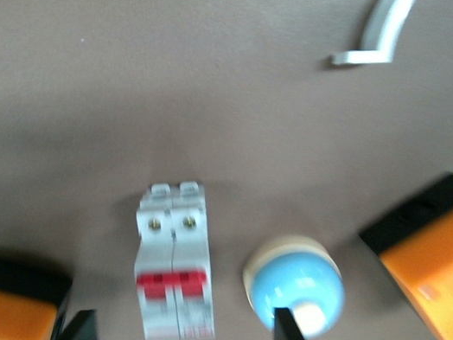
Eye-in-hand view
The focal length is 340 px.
the large white curved plastic clip near (393, 6) lateral offset from the jaws:
Right: 0.101 meters.
fingertip aim correction toward the breaker near (173, 259):
Left: 0.005 meters / up: 0.030 meters.
the large white curved plastic clip near (393, 6) above/below tool axis (wrist cam):
Up: 0.150 meters.
